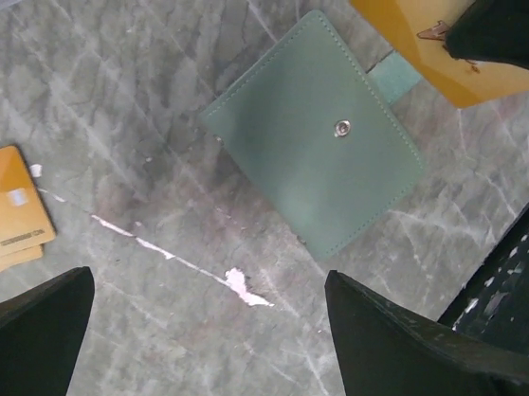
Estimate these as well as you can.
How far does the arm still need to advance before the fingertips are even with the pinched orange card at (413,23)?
114 mm.
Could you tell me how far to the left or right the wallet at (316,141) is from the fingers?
Right 52 mm.
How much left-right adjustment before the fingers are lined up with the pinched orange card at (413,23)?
Right 93 mm.
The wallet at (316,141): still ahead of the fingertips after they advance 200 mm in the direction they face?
No.
